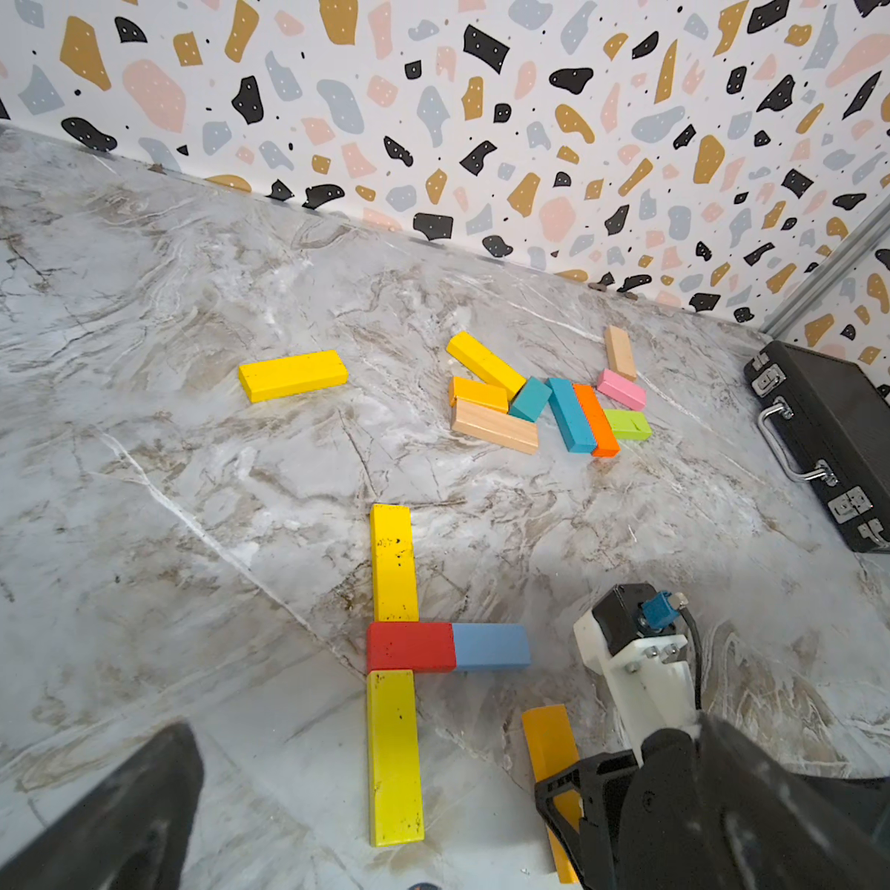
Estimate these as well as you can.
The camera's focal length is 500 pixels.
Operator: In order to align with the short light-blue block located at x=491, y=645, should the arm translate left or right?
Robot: right
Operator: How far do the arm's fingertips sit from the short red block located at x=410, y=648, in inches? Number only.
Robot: 10.0
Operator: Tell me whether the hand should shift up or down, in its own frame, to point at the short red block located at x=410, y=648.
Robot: down
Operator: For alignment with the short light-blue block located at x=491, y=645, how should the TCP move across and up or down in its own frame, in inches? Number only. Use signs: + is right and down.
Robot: (1.3, 7.3)
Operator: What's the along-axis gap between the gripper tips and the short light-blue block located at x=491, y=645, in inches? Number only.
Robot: 8.0
